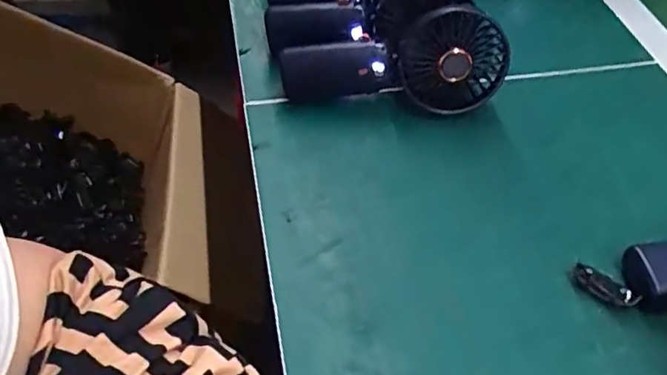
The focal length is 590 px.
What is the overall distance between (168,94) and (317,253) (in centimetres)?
77.8

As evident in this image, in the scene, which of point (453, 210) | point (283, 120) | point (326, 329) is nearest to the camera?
point (326, 329)

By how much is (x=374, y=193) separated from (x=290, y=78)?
14.7 cm

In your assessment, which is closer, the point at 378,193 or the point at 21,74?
the point at 378,193

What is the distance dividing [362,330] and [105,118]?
99.7cm

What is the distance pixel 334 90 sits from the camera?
537mm

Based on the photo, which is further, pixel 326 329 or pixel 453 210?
pixel 453 210

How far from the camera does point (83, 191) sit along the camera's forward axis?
1087 millimetres

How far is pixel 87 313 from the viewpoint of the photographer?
0.982 ft

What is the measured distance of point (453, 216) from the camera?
1.541 ft

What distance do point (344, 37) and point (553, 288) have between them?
0.961 ft

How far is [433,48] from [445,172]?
0.106m

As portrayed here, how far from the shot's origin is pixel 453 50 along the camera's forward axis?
494mm

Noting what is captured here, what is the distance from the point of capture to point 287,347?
1.271 feet

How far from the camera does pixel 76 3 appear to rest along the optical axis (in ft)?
7.643

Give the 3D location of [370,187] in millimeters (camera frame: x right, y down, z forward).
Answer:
(30, 0, 484)

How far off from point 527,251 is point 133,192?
891 mm

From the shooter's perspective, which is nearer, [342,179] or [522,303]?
[522,303]

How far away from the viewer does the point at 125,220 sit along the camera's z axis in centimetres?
111.1

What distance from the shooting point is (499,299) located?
40.6cm

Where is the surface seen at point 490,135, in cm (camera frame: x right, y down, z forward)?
(13.4, -4.5, 50.3)

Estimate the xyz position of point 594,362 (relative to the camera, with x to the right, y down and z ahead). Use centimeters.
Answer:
(16.6, 11.1, 37.5)

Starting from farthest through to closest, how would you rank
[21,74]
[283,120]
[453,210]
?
1. [21,74]
2. [283,120]
3. [453,210]
